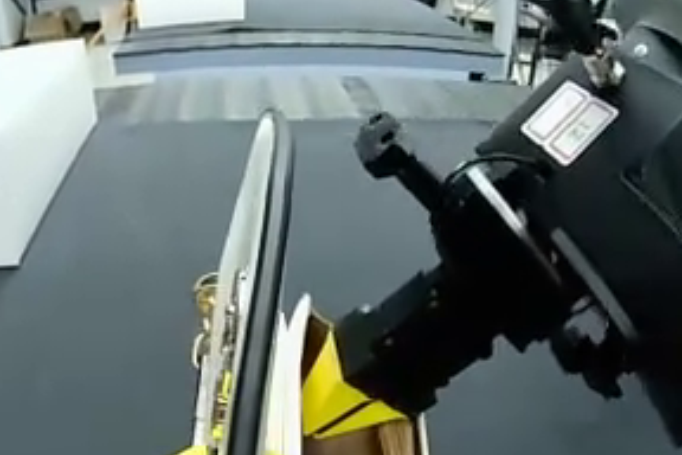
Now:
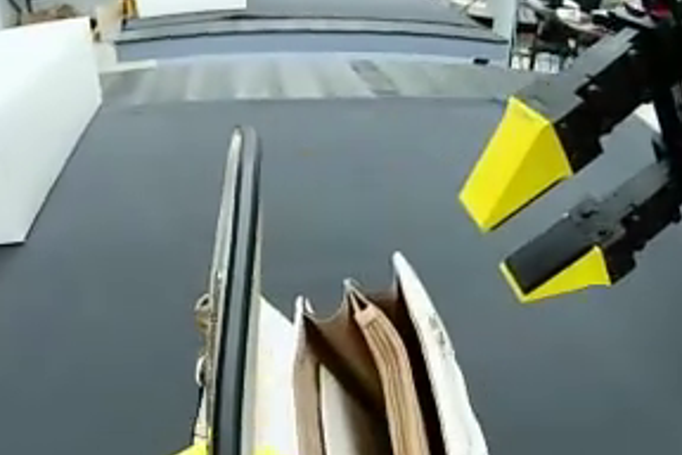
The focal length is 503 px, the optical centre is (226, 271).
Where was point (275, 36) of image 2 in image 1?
[272, 50]
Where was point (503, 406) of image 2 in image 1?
[462, 432]
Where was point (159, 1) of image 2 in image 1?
[159, 11]
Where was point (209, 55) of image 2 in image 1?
[205, 70]
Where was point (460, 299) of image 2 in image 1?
hidden
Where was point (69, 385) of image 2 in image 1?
[60, 402]
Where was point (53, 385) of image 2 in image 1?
[45, 402]
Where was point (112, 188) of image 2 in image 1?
[105, 210]
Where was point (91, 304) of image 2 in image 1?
[81, 326]
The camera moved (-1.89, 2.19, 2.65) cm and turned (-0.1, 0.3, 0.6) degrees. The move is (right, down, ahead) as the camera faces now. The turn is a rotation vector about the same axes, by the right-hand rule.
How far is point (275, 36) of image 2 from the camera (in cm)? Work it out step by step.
Same point in image 1: (272, 50)
Lens distortion: too large to triangulate
Depth by eye ~ 113.8 cm
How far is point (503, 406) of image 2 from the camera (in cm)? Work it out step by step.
Same point in image 1: (462, 432)
Lens distortion: too large to triangulate
Depth by eye ~ 29.7 cm
